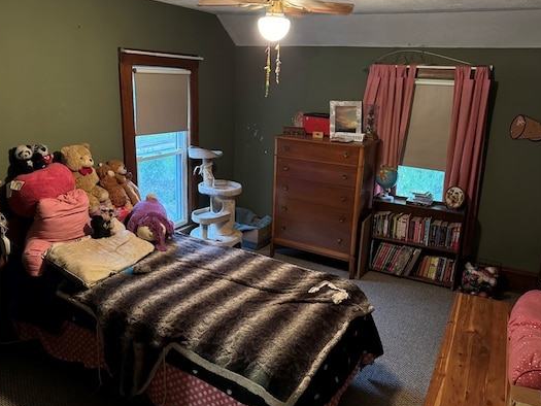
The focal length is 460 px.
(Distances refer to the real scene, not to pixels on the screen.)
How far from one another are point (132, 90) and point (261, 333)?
2.17m

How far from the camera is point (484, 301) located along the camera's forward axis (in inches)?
101

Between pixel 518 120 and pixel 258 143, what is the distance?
7.49ft

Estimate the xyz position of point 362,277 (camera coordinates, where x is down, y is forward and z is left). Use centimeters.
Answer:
(63, 393, -77)

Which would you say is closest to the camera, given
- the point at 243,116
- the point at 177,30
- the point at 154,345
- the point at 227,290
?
the point at 154,345

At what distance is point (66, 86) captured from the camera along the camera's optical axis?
9.65 ft

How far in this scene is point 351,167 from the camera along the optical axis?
368cm

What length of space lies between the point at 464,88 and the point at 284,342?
259cm

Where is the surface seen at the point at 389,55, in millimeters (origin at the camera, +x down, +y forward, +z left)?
(-1234, 3895, -988)

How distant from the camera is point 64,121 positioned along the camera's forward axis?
296 centimetres

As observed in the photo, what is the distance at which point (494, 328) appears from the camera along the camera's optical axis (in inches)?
90.3

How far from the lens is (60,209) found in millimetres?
2653

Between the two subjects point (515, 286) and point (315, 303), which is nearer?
point (315, 303)

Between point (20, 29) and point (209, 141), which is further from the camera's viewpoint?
point (209, 141)

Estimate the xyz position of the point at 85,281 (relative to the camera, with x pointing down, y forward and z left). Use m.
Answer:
(0.41, 2.41, 0.97)

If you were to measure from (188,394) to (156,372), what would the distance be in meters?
0.19

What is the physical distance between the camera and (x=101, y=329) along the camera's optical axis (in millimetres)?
2239

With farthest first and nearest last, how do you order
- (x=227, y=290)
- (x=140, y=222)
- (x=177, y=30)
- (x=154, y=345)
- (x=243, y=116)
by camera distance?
(x=243, y=116), (x=177, y=30), (x=140, y=222), (x=227, y=290), (x=154, y=345)

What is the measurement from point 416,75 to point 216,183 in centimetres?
191

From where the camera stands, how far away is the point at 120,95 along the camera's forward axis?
331cm

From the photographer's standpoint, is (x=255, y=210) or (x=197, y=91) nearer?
(x=197, y=91)

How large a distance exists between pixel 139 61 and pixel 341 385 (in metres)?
2.59

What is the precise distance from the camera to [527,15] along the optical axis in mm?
3152
